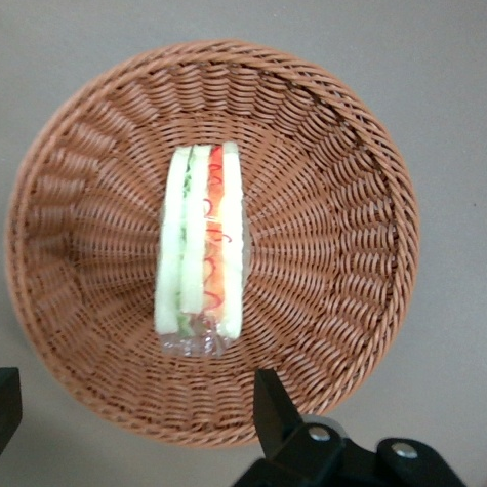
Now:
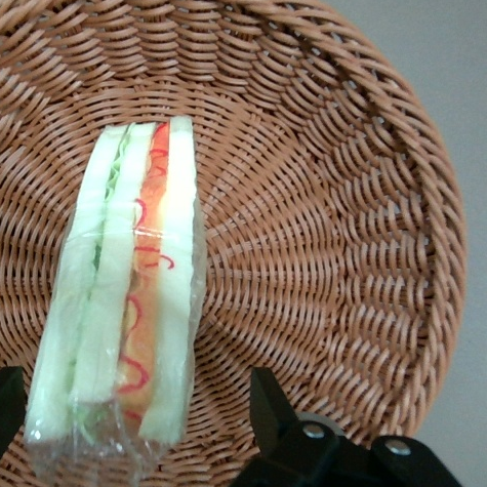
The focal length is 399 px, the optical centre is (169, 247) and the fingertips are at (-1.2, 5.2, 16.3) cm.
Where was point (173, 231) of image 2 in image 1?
[230, 219]
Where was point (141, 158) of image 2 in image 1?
[204, 170]
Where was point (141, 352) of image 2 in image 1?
[216, 289]
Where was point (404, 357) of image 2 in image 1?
[377, 308]
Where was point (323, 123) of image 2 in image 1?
[326, 147]
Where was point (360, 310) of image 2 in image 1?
[349, 277]
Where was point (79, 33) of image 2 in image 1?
[163, 85]
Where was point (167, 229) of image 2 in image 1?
[225, 218]
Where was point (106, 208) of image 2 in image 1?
[185, 204]
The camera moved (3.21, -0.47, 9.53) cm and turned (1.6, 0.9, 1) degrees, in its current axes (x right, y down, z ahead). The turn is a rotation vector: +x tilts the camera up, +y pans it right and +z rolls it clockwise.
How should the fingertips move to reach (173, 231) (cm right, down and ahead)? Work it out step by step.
In image 1: (230, 219)
Lens distortion: small
With the camera's turn undone = (230, 219) rotated by (-1.6, -0.9, -1) degrees = (223, 229)
Parallax in x = 223 - 173 = 50 px
Pixels from centre = 223 - 169 = 54 px
Depth = (focal length * move right - pixels from centre * move ahead) / parallax = (399 * 3.21 - 54 * 9.53) / 50 = (1280.79 - 514.62) / 50 = 766.17 / 50 = 15.3 cm
Right of the camera = (x - centre x) * depth / focal length = (173 - 169) * 15.3 / 399 = 0.2 cm
Down from the camera = (y - centre y) * depth / focal length = (231 - 247) * 15.3 / 399 = -0.6 cm
Offset = (right, down, depth) - fingertips = (0.2, -0.6, 15.3) - (-1.2, 5.2, 16.3) = (1.4, -5.8, -1.0) cm
Between the fingers? no
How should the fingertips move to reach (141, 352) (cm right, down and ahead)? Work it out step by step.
In image 1: (216, 289)
Lens distortion: small
With the camera's turn undone = (216, 289) rotated by (-1.6, -0.9, -1) degrees = (211, 299)
Parallax in x = 211 - 141 = 70 px
Pixels from centre = 211 - 169 = 42 px
Depth = (focal length * move right - pixels from centre * move ahead) / parallax = (399 * 3.21 - 42 * 9.53) / 70 = (1280.79 - 400.26) / 70 = 880.53 / 70 = 12.6 cm
Right of the camera = (x - centre x) * depth / focal length = (141 - 169) * 12.6 / 399 = -0.9 cm
Down from the camera = (y - centre y) * depth / focal length = (352 - 247) * 12.6 / 399 = 3.3 cm
Offset = (right, down, depth) - fingertips = (-0.9, 3.3, 12.6) - (-1.2, 5.2, 16.3) = (0.3, -1.9, -3.7) cm
Between the fingers? no
